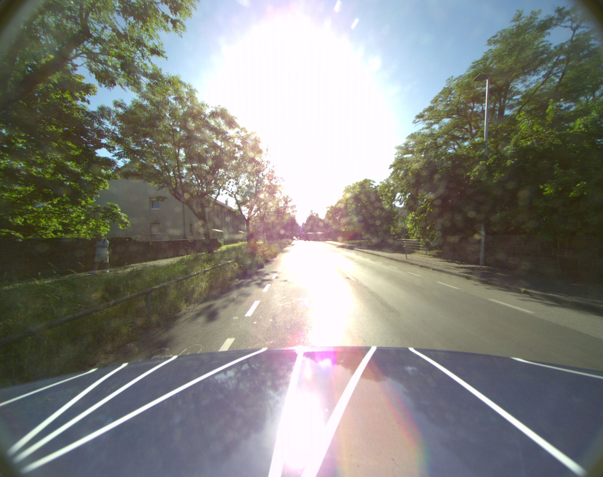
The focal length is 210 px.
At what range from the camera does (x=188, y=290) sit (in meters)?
5.79

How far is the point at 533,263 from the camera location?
785 cm

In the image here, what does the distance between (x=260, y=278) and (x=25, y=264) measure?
26.1 feet

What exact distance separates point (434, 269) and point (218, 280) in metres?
9.69

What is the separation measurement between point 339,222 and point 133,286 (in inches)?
1375

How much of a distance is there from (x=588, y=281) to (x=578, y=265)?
52 centimetres

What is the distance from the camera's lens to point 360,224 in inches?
1111

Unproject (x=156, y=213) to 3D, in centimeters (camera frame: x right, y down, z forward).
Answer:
(-1584, -295, 2300)

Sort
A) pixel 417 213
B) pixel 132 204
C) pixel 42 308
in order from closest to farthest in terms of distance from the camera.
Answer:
pixel 42 308 → pixel 417 213 → pixel 132 204

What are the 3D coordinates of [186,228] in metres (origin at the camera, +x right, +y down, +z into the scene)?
(-13.17, -1.37, 23.94)

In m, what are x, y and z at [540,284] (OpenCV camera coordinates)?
(7.72, 1.40, 6.87)

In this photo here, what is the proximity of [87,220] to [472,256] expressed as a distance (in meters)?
17.9

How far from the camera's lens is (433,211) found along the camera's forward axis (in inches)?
410

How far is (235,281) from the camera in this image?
8500mm

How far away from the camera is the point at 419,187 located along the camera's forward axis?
13.2m

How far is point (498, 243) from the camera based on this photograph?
30.5ft

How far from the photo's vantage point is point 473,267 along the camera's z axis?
33.3 ft

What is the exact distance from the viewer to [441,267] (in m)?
10.6

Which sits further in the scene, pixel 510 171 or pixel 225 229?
pixel 225 229

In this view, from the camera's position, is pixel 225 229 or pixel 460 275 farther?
pixel 225 229

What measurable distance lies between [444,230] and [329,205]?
3278 cm

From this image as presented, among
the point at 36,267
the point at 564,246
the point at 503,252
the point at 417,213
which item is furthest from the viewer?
the point at 417,213

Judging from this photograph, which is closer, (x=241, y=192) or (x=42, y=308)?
(x=42, y=308)
